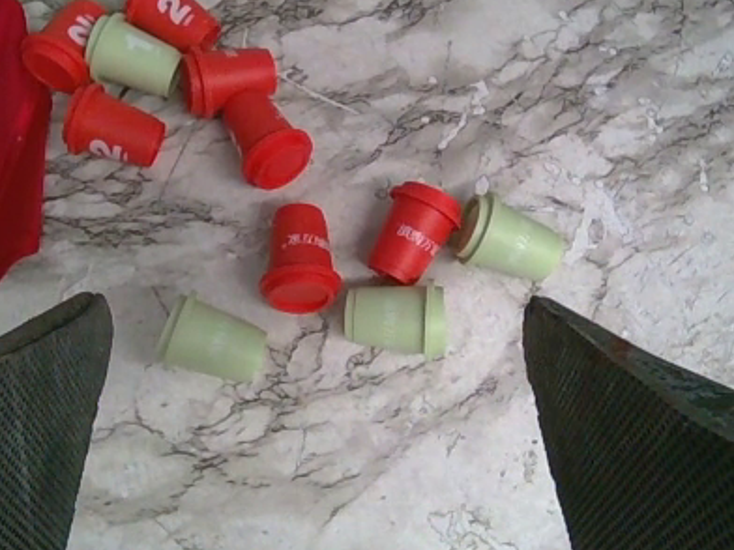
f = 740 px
**For this image, determine the depth of point (470, 55). I need it in inches. Round it.**
Around 15 inches.

**From this vantage point, how far off is point (624, 133)? I need it in inches. Round it.**
Around 15 inches.

**How far into the scene is point (145, 83), counting from the camera? I need it in inches. Round it.**
Around 14 inches.

**Let me know whether point (289, 365) is farther from the camera than 7 inches.**
Yes.

**Find the depth of point (240, 25). I need it in inches. Round it.**
Around 15 inches.

